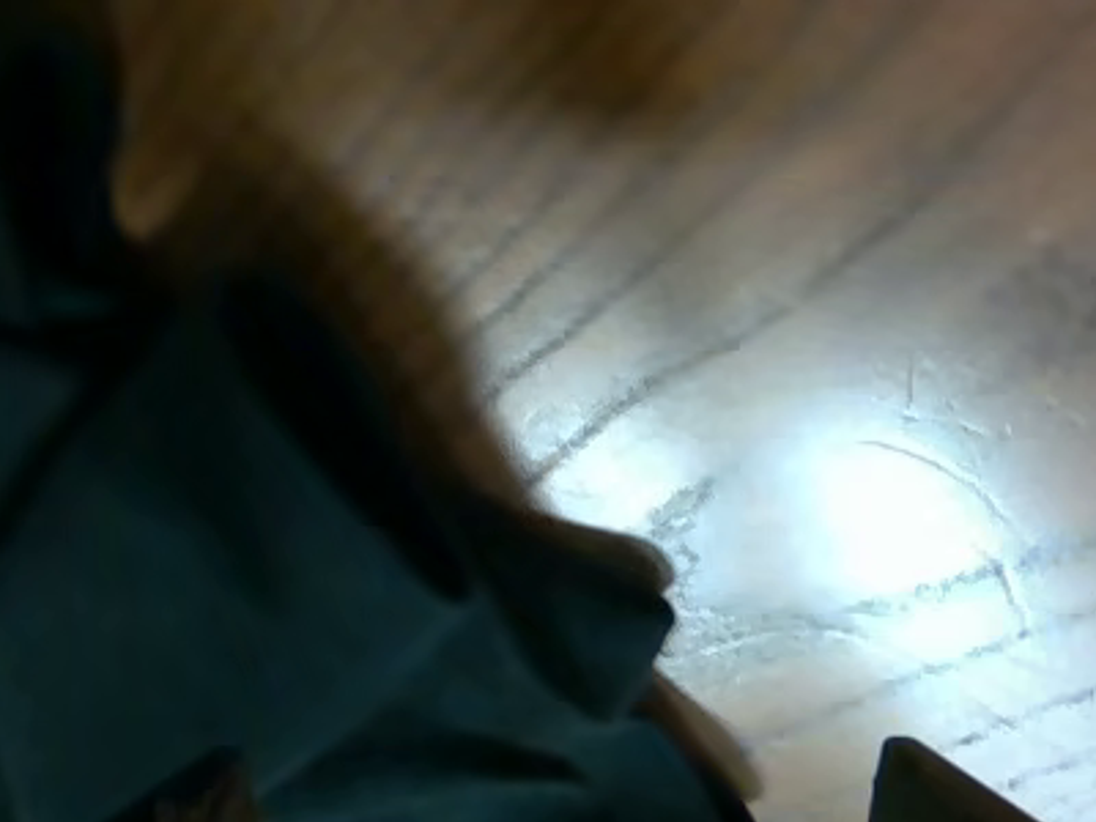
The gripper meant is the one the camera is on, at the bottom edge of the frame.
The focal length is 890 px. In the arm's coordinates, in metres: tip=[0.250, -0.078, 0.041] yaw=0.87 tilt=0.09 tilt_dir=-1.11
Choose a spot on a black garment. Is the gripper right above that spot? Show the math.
Black garment: pixel (80, 549)
Going straight down, the gripper lands at: (569, 553)
Offset right in the picture ≈ -0.063 m
Offset up in the picture ≈ 0.013 m
Picture right, in the arm's axes = (cos(yaw), sin(yaw)) = (cos(0.87), sin(0.87)) = (0.645, 0.764)
Picture up, in the arm's axes = (-sin(yaw), cos(yaw)) = (-0.764, 0.645)
Move = offset right × picture right + offset up × picture up = -0.063 × (0.645, 0.764) + 0.013 × (-0.764, 0.645) = (-0.051, -0.040) m
Goal = tip + move = (0.250, -0.078) + (-0.051, -0.040) = (0.199, -0.118) m
Distance to move = √((-0.051)² + (-0.040)²) = 0.065 m
Lined up (within 0.02 m)? 0.065 ≥ 0.02, so no
